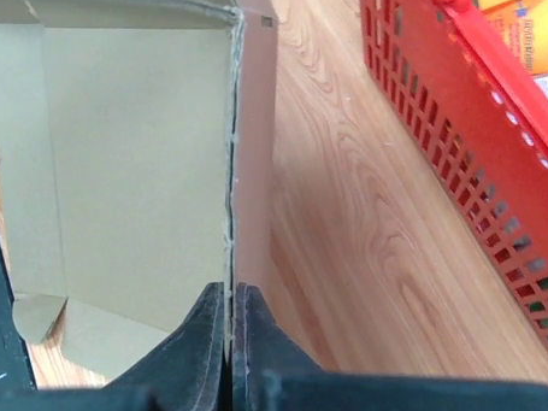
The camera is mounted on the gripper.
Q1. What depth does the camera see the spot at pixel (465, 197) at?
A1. Around 461 millimeters

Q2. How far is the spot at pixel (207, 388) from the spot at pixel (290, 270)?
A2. Around 418 millimeters

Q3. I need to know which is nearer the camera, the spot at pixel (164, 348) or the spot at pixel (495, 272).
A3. The spot at pixel (164, 348)

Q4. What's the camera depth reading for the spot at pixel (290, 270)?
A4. Around 491 millimeters

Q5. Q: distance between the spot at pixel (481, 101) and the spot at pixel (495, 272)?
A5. Around 197 millimeters

